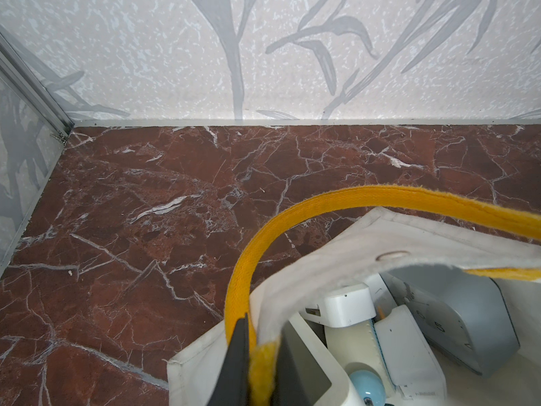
(1) More than 6 in between the camera and point (404,386)? Yes or no?
Solution: Yes.
(2) Is the camera more than 20 in away from point (154,175)? Yes or no?
Solution: No.
(3) Which is at less depth: point (431,365) or point (344,164)?
Solution: point (431,365)
